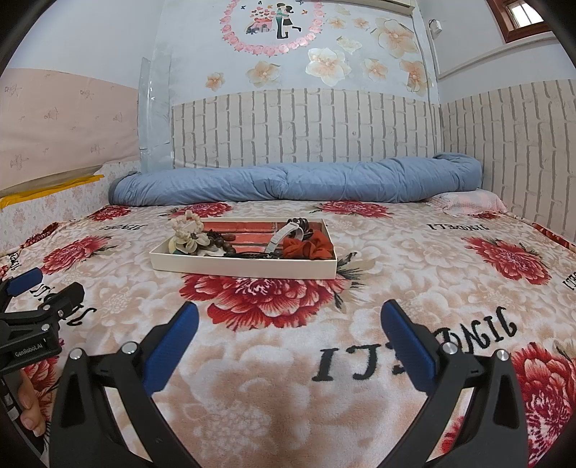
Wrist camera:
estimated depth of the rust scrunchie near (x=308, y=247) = 34.4cm.
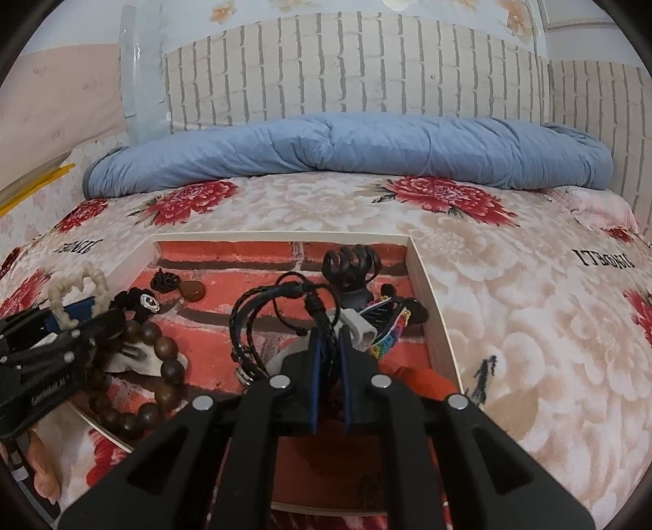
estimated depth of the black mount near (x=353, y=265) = 19.6cm.
